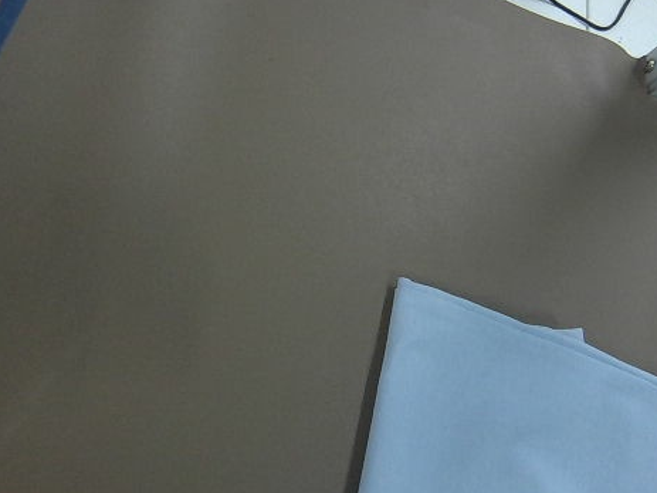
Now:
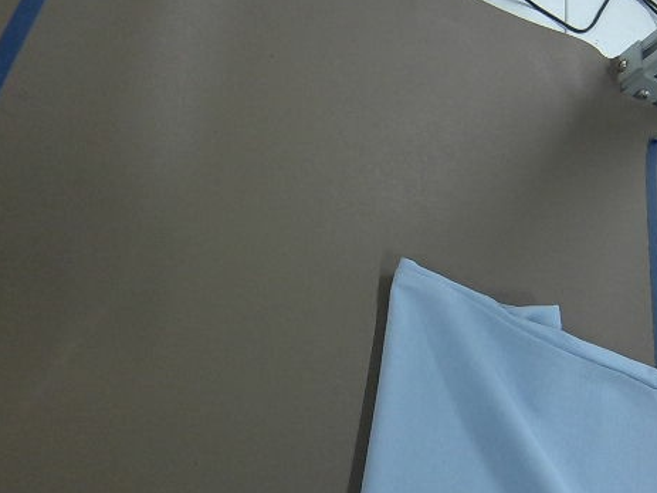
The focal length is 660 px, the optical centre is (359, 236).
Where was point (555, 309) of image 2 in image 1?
[578, 330]
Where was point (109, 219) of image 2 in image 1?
[91, 239]
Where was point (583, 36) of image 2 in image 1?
[606, 33]
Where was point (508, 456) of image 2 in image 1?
out of view
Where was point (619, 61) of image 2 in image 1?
[646, 61]
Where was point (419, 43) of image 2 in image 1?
[430, 44]
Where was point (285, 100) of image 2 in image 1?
[285, 107]
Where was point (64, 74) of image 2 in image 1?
[45, 82]
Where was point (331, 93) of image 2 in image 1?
[335, 98]
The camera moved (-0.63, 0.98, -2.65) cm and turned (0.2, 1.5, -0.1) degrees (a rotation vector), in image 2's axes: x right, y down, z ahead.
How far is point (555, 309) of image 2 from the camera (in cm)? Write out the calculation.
Match in image 1: (578, 330)
Lens distortion: small
Corrected for the turn = (578, 330) rotated by (-0.2, -1.5, 0.1) degrees = (559, 332)
Parallax in y = 332 - 309 = 23 px
Pixels from centre = 332 - 236 = 96 px
Depth = (focal length × move down - pixels from centre × move ahead) / parallax = (660 × 0.98 - 96 × (-2.65)) / 23 = (646.8 - (-254.4)) / 23 = 901.2 / 23 = 39.2 cm
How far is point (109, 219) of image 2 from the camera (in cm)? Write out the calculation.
Match in image 1: (91, 239)
Lens distortion: small
Corrected for the turn = (91, 239) rotated by (-0.2, -1.5, 0.1) degrees = (71, 241)
Parallax in x = 71 - 109 = -38 px
Pixels from centre = 71 - 359 = -288 px
Depth = (focal length × move right - pixels from centre × move ahead) / parallax = (660 × (-0.63) - (-288) × (-2.65)) / (-38) = (-415.8 - 763.2) / (-38) = -1179 / (-38) = 31.0 cm
